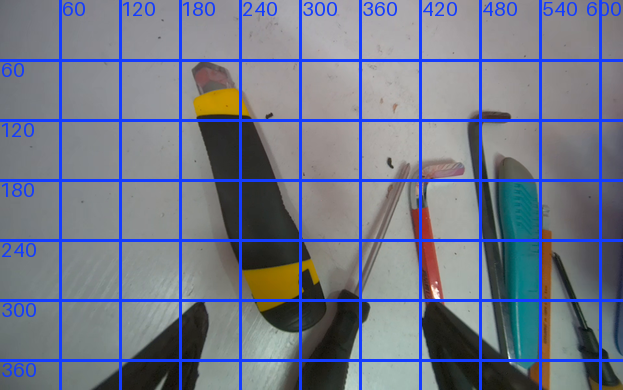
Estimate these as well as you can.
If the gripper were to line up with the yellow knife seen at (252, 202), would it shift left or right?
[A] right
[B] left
[B]
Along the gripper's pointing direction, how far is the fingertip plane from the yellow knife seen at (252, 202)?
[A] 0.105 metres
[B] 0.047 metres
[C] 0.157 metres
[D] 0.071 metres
[B]
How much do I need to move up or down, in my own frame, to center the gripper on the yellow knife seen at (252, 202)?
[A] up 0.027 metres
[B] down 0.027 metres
[A]
